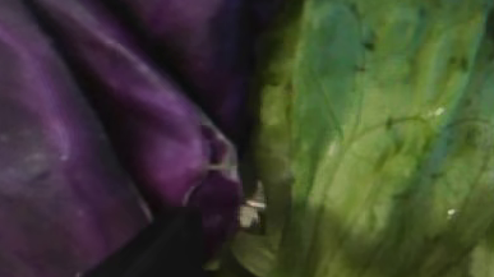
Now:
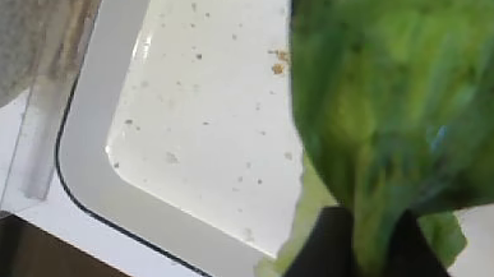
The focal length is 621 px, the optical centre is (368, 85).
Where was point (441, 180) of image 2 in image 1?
moved
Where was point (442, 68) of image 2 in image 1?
moved
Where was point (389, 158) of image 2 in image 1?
moved
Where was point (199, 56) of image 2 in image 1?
out of view
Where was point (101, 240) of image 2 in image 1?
out of view
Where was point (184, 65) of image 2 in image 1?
out of view
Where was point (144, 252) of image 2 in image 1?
out of view
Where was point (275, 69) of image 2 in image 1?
out of view
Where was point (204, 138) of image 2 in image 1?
out of view
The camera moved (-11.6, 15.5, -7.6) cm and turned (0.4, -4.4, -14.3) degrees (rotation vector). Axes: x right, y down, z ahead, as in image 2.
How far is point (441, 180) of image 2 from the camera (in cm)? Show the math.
In image 1: it moved, so can't triangulate
Depth: about 11.3 cm
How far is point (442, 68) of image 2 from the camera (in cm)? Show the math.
In image 1: it moved, so can't triangulate
Depth: about 10.7 cm
